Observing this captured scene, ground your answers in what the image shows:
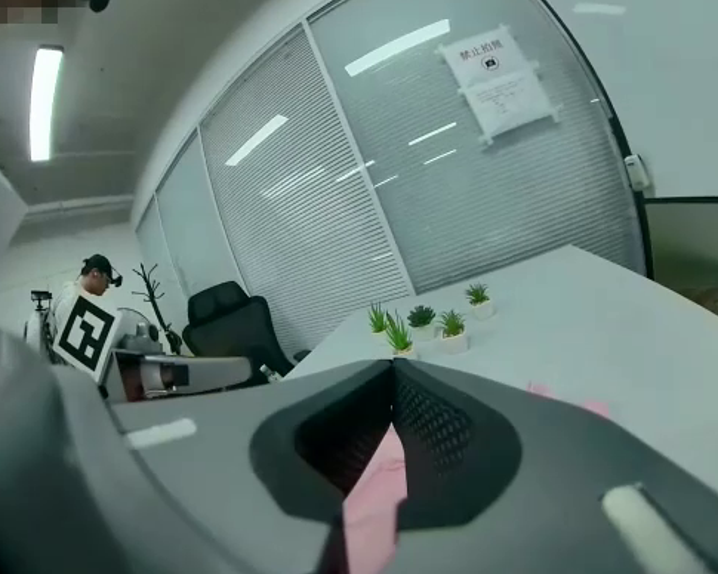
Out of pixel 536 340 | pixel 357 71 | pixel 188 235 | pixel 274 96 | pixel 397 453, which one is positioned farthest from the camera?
pixel 188 235

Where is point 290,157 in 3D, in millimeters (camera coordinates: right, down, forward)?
(-378, -664, 1052)

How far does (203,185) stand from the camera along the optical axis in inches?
57.27

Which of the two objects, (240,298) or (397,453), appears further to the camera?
(240,298)

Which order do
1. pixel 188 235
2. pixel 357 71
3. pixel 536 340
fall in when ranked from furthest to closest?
1. pixel 188 235
2. pixel 357 71
3. pixel 536 340

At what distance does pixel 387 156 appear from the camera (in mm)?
858

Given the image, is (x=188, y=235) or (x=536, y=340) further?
(x=188, y=235)

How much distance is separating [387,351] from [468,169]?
29.29 inches

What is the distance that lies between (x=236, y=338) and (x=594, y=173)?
6.303ft

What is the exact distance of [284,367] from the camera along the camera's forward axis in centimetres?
133.1

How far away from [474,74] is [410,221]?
685 millimetres

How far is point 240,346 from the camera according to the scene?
124.7 centimetres

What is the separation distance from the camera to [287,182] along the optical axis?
1106 millimetres

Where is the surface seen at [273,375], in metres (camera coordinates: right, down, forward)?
(-0.502, 0.514, 1.277)

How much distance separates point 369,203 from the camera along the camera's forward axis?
95.9 centimetres

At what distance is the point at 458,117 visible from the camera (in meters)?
0.679

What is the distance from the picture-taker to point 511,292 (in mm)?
555

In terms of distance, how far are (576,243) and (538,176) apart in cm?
32.4

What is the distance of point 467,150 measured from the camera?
0.715 m

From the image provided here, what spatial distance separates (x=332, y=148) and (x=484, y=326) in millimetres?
981

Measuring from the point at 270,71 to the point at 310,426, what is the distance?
1646mm

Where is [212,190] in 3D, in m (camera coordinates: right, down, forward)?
(-1.067, -0.646, 1.394)

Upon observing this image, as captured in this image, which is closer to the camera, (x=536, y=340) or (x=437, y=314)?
(x=536, y=340)
